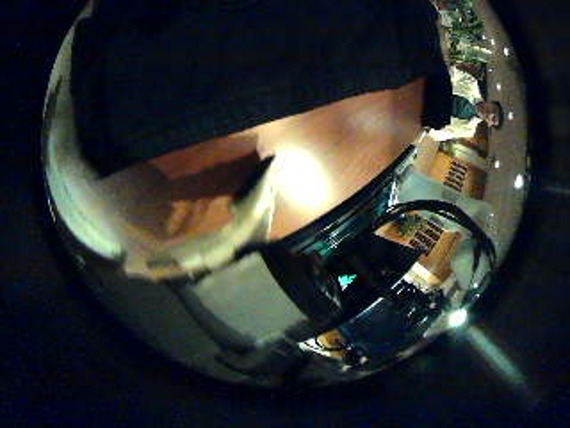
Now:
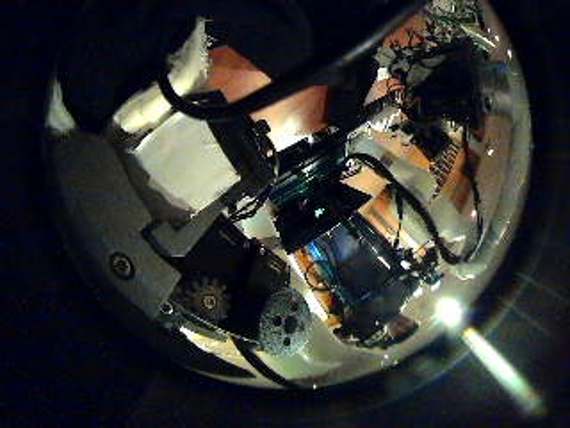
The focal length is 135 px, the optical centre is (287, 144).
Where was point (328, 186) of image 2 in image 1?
[361, 243]
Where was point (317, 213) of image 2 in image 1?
[344, 281]
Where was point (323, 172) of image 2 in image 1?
[357, 227]
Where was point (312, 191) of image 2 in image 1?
[339, 254]
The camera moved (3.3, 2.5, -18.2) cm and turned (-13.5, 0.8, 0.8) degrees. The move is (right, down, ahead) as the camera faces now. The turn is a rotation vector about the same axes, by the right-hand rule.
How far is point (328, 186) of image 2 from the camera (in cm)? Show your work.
In image 1: (361, 243)
Lens distortion: too large to triangulate
Depth ≈ 55.1 cm
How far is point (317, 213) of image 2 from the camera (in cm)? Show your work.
In image 1: (344, 281)
Lens distortion: too large to triangulate
Depth ≈ 48.8 cm
